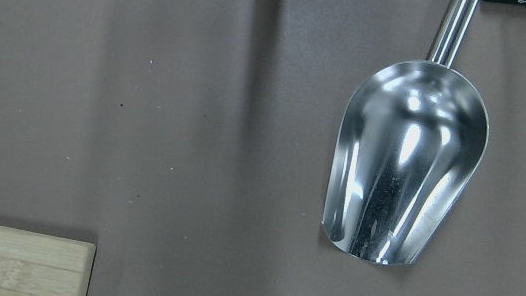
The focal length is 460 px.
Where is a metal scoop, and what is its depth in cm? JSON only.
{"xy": [413, 130], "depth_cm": 32.8}
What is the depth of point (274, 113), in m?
0.370
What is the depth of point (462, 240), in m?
0.343
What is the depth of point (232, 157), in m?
0.367
